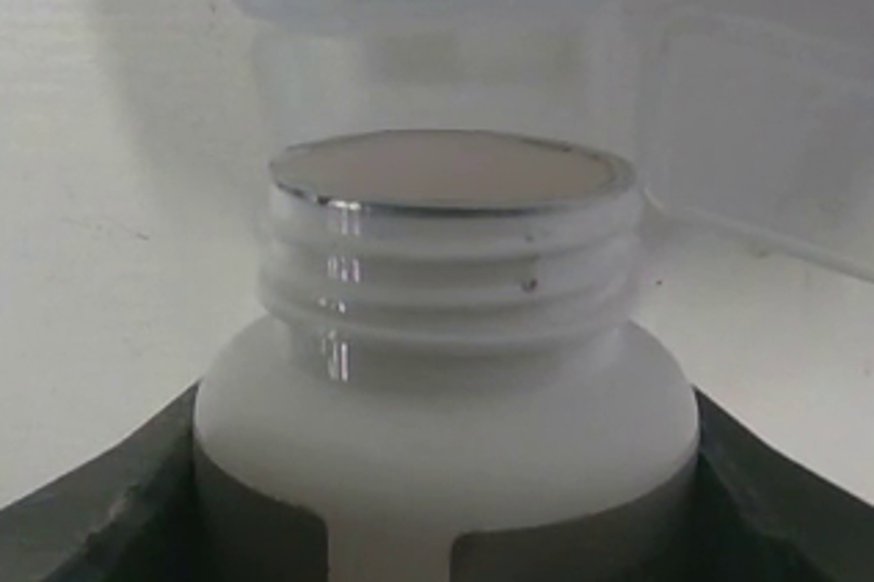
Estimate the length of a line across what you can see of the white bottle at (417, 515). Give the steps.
Real size ~ 4.4 cm
Endpoints: (205, 515), (682, 515)
Apparent size = 682 - 205 = 477 px
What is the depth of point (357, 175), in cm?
9.6
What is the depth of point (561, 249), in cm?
8.9
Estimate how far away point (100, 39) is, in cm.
13.7
